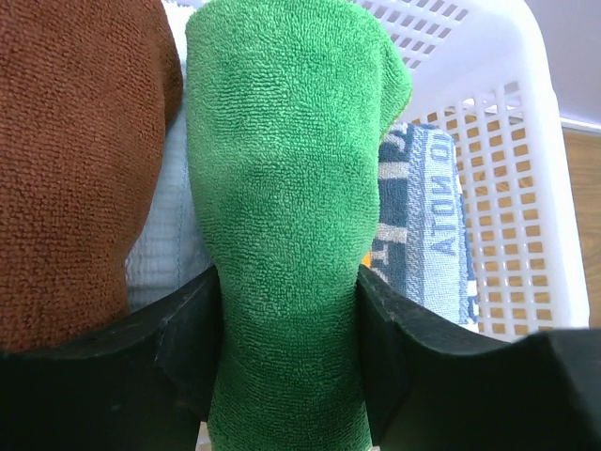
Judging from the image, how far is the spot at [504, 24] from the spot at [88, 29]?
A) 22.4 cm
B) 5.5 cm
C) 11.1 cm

A

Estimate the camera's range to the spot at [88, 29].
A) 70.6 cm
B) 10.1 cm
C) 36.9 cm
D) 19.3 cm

B

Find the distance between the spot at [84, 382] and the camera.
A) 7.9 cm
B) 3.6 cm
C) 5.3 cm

C

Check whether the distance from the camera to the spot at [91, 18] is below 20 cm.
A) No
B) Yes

B

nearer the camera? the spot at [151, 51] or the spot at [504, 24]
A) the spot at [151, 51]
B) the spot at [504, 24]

A

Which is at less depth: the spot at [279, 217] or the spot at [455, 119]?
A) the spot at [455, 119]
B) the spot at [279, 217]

B

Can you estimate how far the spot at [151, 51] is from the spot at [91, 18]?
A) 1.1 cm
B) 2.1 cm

B

